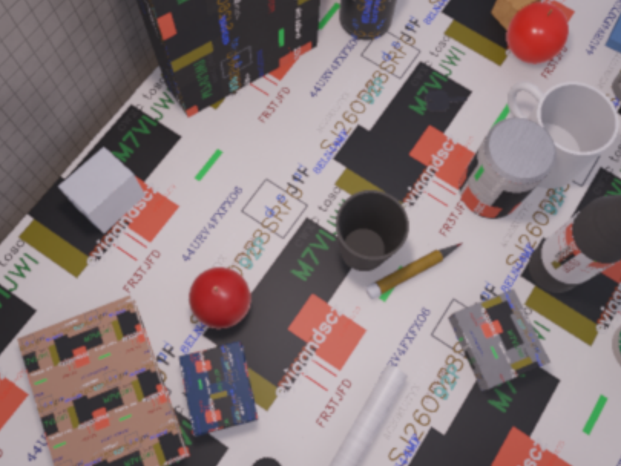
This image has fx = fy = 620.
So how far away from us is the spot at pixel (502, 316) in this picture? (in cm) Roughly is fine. 66
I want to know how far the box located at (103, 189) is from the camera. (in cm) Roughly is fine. 66
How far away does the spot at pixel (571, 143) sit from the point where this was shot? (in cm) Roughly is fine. 75
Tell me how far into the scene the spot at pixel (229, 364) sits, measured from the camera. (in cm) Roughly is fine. 63
